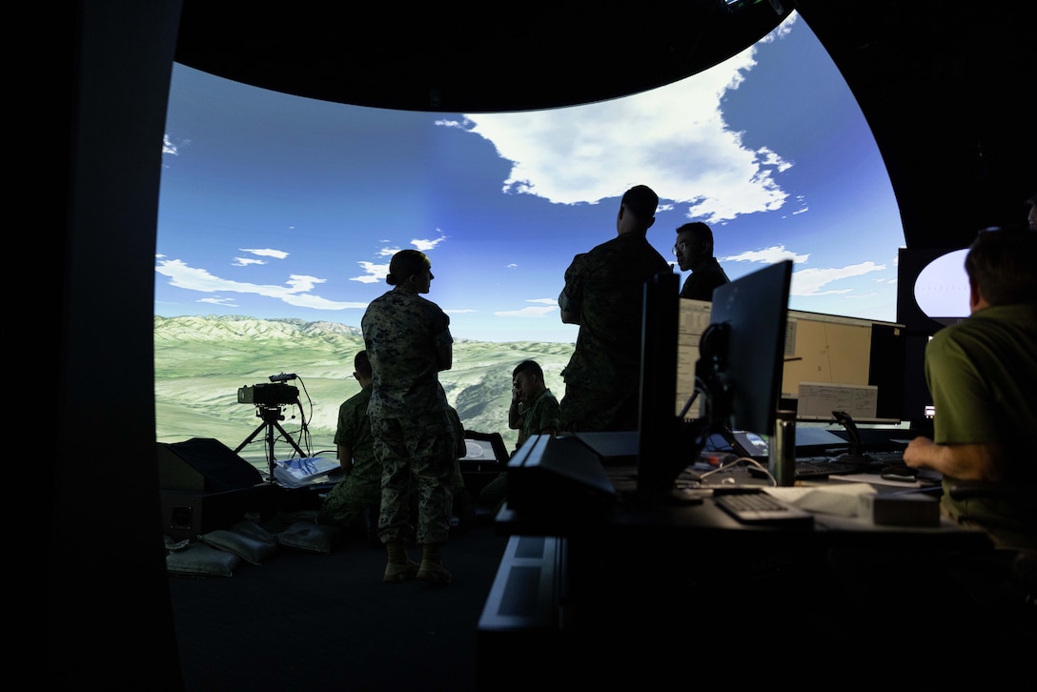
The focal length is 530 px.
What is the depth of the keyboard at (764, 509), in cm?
90.1
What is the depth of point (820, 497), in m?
0.958
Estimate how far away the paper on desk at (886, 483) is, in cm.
137.9
